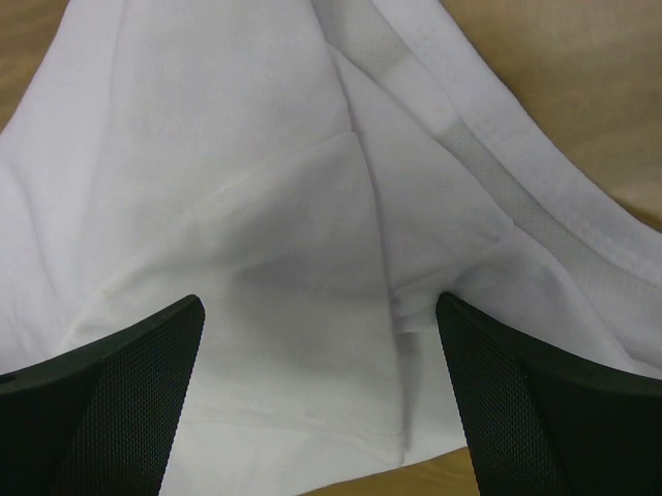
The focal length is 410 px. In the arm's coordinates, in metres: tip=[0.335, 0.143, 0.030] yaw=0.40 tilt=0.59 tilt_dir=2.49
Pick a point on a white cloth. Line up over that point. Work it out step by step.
White cloth: at (321, 167)
Where the gripper would land: (327, 289)
Gap right in the picture ≈ 0.000 m
Gap up in the picture ≈ 0.048 m
Picture right, in the arm's axes = (cos(yaw), sin(yaw)) = (cos(0.40), sin(0.40)) = (0.921, 0.389)
Picture up, in the arm's axes = (-sin(yaw), cos(yaw)) = (-0.389, 0.921)
Move = gap right × picture right + gap up × picture up = 0.000 × (0.921, 0.389) + 0.048 × (-0.389, 0.921) = (-0.019, 0.044) m
Target = tip + move = (0.335, 0.143) + (-0.019, 0.044) = (0.316, 0.187) m
Distance to move = √((-0.019)² + 0.044²) = 0.048 m
Lined up already (within 0.02 m)? 0.048 ≥ 0.02, so no
